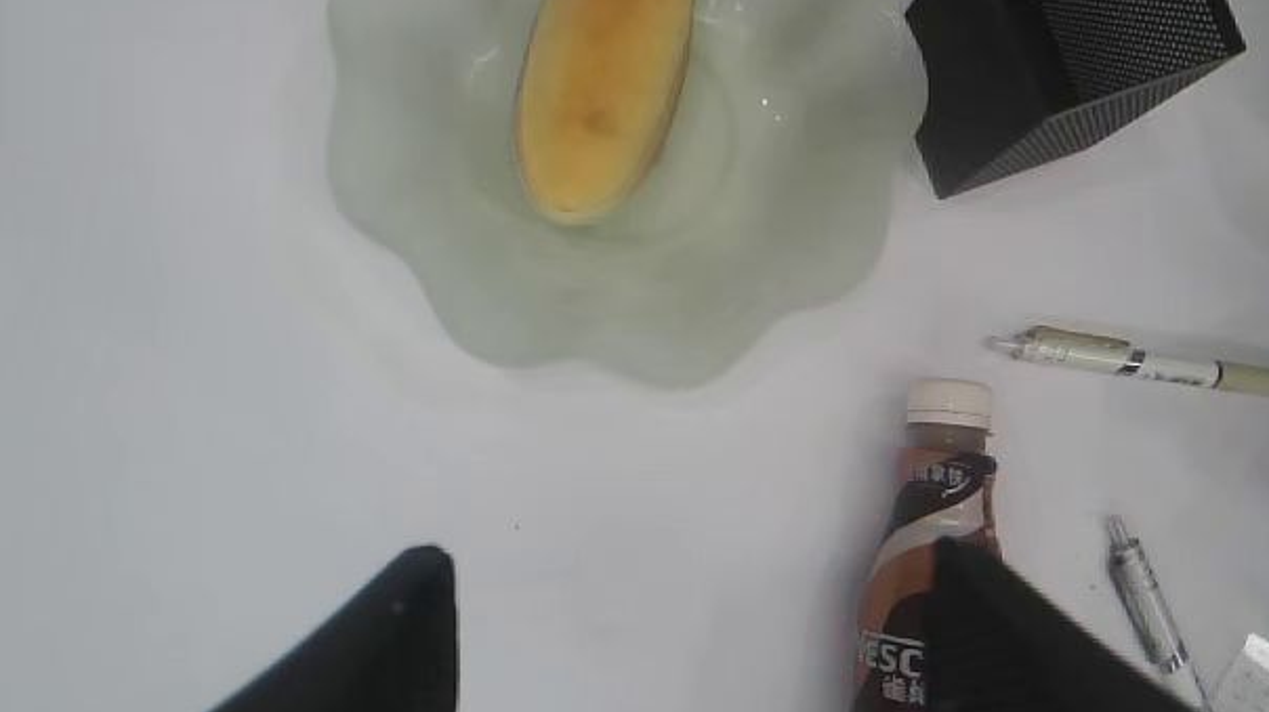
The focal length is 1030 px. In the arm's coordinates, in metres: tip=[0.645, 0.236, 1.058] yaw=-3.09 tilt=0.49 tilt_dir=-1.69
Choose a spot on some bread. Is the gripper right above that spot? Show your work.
Bread: pixel (604, 61)
Going straight down, the gripper lands at: (612, 506)
Error right in the image ≈ -0.008 m
Error up in the image ≈ 0.157 m
Image right, in the arm's axes = (cos(yaw), sin(yaw)) = (cos(-3.09), sin(-3.09)) = (-0.999, -0.052)
Image up, in the arm's axes = (-sin(yaw), cos(yaw)) = (0.052, -0.999)
Move = error right · image right + error up · image up = -0.008 · (-0.999, -0.052) + 0.157 · (0.052, -0.999) = (0.016, -0.156) m
Target = tip + move = (0.645, 0.236) + (0.016, -0.156) = (0.661, 0.080) m
Length of the move = √(0.016² + (-0.156)²) = 0.157 m
Lined up (within 0.02 m)? 0.157 ≥ 0.02, so no
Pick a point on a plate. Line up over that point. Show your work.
Plate: pixel (423, 152)
Going straight down, the gripper lands at: (612, 506)
Error right in the image ≈ -0.075 m
Error up in the image ≈ 0.134 m
Image right, in the arm's axes = (cos(yaw), sin(yaw)) = (cos(-3.09), sin(-3.09)) = (-0.999, -0.052)
Image up, in the arm's axes = (-sin(yaw), cos(yaw)) = (0.052, -0.999)
Move = error right · image right + error up · image up = -0.075 · (-0.999, -0.052) + 0.134 · (0.052, -0.999) = (0.082, -0.130) m
Target = tip + move = (0.645, 0.236) + (0.082, -0.130) = (0.727, 0.106) m
Length of the move = √(0.082² + (-0.130)²) = 0.154 m
Lined up before the move (within 0.02 m)? 0.154 ≥ 0.02, so no
